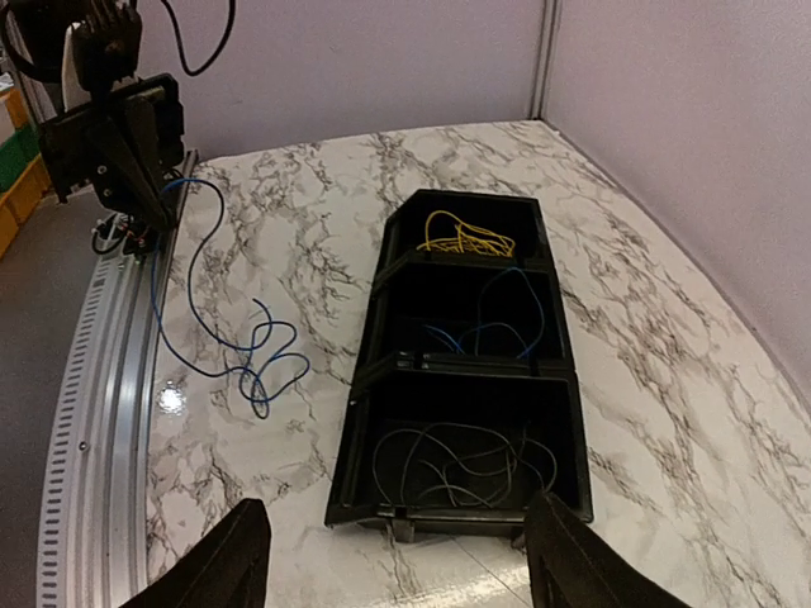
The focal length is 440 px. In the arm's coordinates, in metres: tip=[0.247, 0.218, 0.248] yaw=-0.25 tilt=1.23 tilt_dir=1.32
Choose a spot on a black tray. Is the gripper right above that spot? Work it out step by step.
Black tray: at (536, 408)
Where the gripper would land: (392, 603)
Offset right in the image ≈ 0.117 m
Offset up in the image ≈ 0.142 m
Image right, in the arm's axes = (cos(yaw), sin(yaw)) = (cos(-0.25), sin(-0.25)) = (0.969, -0.247)
Image up, in the arm's axes = (-sin(yaw), cos(yaw)) = (0.247, 0.969)
Move = offset right × image right + offset up × image up = 0.117 × (0.969, -0.247) + 0.142 × (0.247, 0.969) = (0.148, 0.109) m
Target = tip + move = (0.247, 0.218) + (0.148, 0.109) = (0.395, 0.327) m
Distance to move = √(0.148² + 0.109²) = 0.184 m
Lined up (within 0.02 m)? 0.184 ≥ 0.02, so no
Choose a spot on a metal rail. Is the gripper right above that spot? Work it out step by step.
Metal rail: at (91, 560)
Where the gripper would land: (392, 603)
Offset right in the image ≈ -0.260 m
Offset up in the image ≈ 0.000 m
Image right, in the arm's axes = (cos(yaw), sin(yaw)) = (cos(-0.25), sin(-0.25)) = (0.969, -0.247)
Image up, in the arm's axes = (-sin(yaw), cos(yaw)) = (0.247, 0.969)
Move = offset right × image right + offset up × image up = -0.260 × (0.969, -0.247) + 0.000 × (0.247, 0.969) = (-0.252, 0.064) m
Target = tip + move = (0.247, 0.218) + (-0.252, 0.064) = (-0.005, 0.282) m
Distance to move = √((-0.252)² + 0.064²) = 0.260 m
Lined up (within 0.02 m)? 0.260 ≥ 0.02, so no
